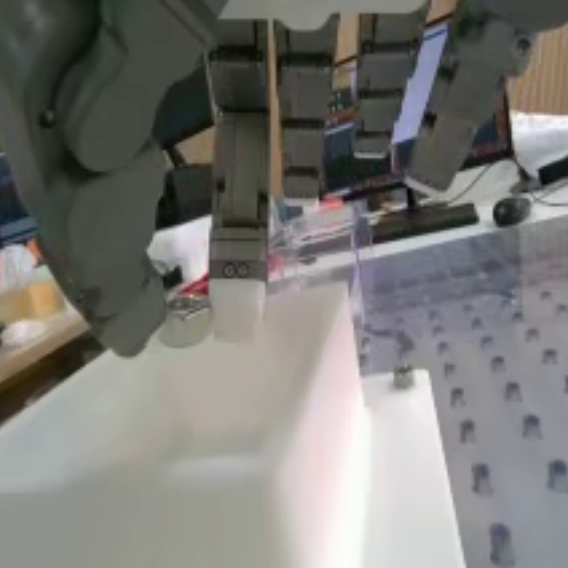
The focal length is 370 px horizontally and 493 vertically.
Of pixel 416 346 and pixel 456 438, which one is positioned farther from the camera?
pixel 416 346

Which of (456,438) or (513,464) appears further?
(456,438)

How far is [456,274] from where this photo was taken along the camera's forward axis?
343 millimetres

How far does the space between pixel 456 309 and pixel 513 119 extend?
0.947 m

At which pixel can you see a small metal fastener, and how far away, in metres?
(403,376), 0.193 metres

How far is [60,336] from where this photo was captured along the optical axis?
2.745 ft

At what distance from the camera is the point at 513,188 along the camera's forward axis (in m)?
1.060

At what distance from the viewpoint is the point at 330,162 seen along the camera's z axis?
1.140 m

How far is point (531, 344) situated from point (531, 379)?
0.109ft

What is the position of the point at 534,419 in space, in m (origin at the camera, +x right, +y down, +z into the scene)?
(0.106, 0.043, 0.155)

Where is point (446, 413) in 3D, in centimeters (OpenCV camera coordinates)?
(7.7, 4.6, 17.4)

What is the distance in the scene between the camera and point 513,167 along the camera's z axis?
1.043 metres

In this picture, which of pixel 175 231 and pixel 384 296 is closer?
pixel 384 296

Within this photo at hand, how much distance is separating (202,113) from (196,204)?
23.8 centimetres

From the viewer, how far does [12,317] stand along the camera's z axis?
1326mm

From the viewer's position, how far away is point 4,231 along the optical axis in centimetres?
159.2

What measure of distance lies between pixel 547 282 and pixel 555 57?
261.8cm

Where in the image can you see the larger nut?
[186, 322]

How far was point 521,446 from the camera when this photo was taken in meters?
0.144
